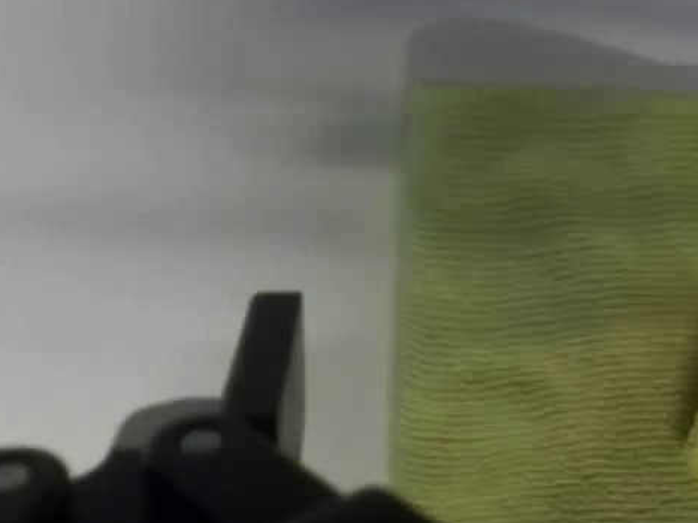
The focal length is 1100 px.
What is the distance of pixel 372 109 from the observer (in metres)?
0.21

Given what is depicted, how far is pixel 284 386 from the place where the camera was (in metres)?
0.13

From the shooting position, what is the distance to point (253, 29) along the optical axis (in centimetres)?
20.1

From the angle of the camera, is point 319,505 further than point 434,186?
No

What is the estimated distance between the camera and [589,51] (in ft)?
0.68

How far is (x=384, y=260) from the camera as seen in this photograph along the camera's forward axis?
214 mm

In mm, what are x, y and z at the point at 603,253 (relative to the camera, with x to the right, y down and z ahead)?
(49, -2, 211)

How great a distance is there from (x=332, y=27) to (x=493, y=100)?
0.03 meters

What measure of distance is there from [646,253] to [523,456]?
46mm

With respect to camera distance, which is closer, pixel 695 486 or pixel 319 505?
pixel 319 505

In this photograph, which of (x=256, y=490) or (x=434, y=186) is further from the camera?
(x=434, y=186)

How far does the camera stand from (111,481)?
0.392 feet

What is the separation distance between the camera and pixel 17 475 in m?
0.11

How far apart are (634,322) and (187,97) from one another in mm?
96

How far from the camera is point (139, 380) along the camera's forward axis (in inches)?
8.47

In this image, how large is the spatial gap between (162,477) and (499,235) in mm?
112

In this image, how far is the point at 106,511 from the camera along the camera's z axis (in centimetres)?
11.5

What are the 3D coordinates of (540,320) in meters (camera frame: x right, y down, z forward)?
(0.037, 0.011, 0.213)

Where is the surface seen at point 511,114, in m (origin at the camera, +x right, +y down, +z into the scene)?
(0.031, -0.028, 0.206)

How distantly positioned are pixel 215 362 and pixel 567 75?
0.09 m

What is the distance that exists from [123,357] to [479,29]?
0.09 metres
